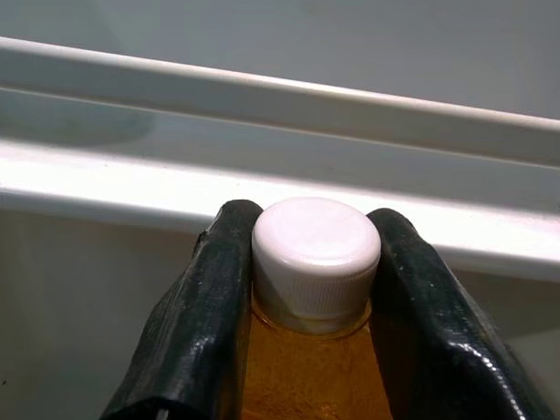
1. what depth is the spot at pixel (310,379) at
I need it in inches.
3.3 in
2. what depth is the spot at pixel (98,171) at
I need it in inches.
4.9 in
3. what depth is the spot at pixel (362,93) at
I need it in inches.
4.3 in
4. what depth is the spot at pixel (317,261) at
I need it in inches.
2.8 in
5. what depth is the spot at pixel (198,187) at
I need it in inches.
4.9 in
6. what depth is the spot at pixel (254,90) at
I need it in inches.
4.4 in
